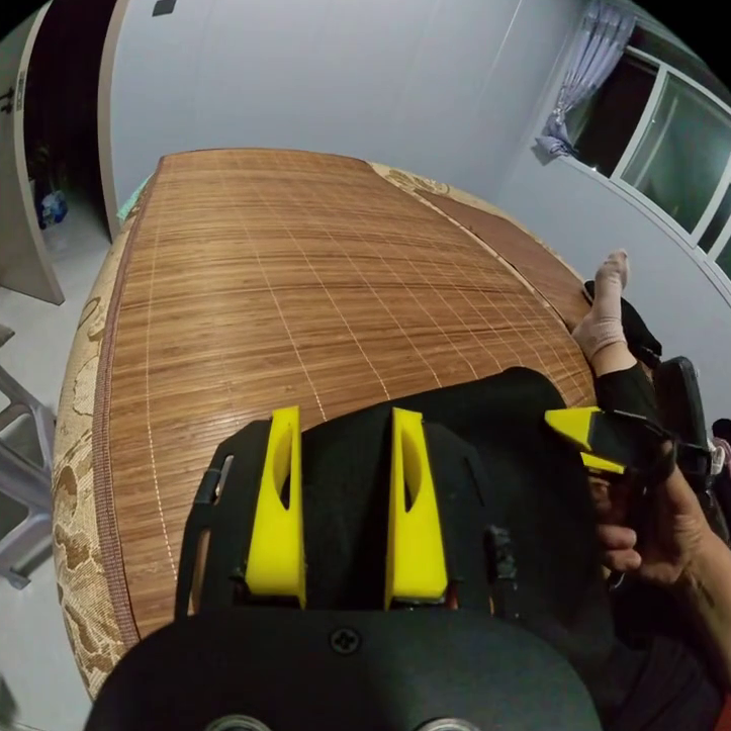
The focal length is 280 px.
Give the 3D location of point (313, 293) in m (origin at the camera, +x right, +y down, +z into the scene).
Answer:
(-0.072, -0.104, 0.403)

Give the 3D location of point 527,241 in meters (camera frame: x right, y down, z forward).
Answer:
(0.810, -0.651, 1.269)

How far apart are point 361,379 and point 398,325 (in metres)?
0.132

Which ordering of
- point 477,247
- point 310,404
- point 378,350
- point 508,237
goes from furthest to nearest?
1. point 508,237
2. point 477,247
3. point 378,350
4. point 310,404

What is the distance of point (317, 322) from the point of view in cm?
36.4

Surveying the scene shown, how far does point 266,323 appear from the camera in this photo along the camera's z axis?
334 mm

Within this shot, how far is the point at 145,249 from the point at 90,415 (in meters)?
0.319

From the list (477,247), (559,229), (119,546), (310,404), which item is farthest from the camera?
(559,229)

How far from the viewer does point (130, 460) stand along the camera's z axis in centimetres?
17.7

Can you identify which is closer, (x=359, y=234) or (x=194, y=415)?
(x=194, y=415)

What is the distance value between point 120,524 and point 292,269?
39.9 cm

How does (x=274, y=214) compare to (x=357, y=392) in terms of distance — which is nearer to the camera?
(x=357, y=392)

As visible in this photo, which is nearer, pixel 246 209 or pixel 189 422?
pixel 189 422

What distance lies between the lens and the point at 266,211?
1.868 feet

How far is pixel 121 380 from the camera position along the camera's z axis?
220 mm

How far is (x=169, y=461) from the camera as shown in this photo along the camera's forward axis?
0.190 m

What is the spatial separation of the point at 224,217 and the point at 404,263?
374mm

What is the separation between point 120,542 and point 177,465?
0.079 meters

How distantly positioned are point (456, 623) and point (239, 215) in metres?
0.671

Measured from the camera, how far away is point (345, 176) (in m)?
0.992

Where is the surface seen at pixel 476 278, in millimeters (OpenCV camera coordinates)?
(257, -208, 634)

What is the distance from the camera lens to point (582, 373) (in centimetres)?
54.3

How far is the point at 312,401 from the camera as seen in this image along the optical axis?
276mm
